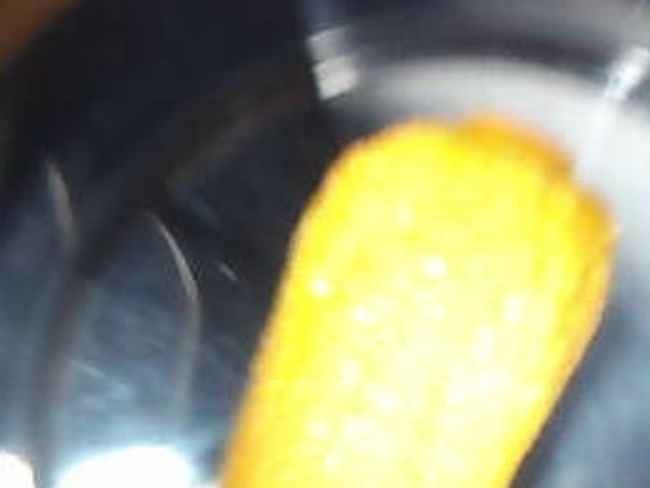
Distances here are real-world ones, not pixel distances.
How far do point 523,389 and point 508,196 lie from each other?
0.022m

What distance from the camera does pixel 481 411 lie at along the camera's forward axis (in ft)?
0.413

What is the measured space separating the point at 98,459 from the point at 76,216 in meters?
0.041

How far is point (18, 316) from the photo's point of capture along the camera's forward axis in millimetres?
189

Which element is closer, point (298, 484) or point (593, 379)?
point (298, 484)

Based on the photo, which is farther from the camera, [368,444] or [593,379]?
[593,379]

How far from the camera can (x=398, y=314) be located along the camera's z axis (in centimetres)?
12.7

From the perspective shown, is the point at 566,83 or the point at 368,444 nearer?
the point at 368,444

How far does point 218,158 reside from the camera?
192 mm

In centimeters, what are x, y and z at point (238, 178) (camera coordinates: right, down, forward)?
(-1.4, -1.1, 19.0)

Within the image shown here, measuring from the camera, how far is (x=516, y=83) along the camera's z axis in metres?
0.189

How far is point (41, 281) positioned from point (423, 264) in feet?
0.279

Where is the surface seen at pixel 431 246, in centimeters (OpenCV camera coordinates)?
(1.2, 0.0, 12.8)

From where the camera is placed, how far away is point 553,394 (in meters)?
0.130

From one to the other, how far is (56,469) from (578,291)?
100mm

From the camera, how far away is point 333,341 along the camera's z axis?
128 mm

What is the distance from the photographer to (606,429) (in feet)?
0.610

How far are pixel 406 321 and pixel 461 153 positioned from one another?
21mm

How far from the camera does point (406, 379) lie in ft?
0.412

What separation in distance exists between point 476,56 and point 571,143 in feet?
0.070

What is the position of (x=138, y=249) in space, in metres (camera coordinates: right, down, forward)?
(-0.032, 0.001, 0.193)
